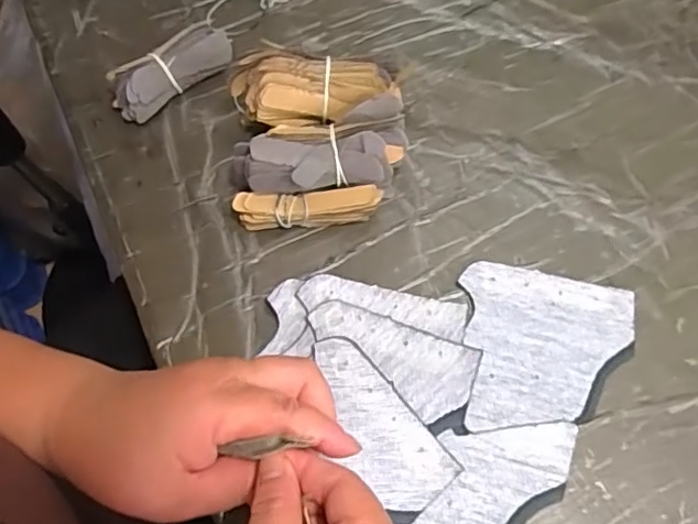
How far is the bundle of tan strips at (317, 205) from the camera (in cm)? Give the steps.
Opposite edges: (231, 208), (382, 199)
Actual size ≈ 10.4 cm
Size in the image = √((382 − 231)² + (208 − 199)²) = 151 px
Focal length ≈ 630 px
Depth = focal length × actual size / size in the image = 630 × 10.4 / 151 = 43.4 cm
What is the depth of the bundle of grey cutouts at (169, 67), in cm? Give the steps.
Opposite edges: (111, 106), (230, 40)
Actual size ≈ 10.8 cm
Size in the image = √((230 − 111)² + (106 − 40)²) = 136 px
Depth = focal length × actual size / size in the image = 630 × 10.8 / 136 = 50.0 cm
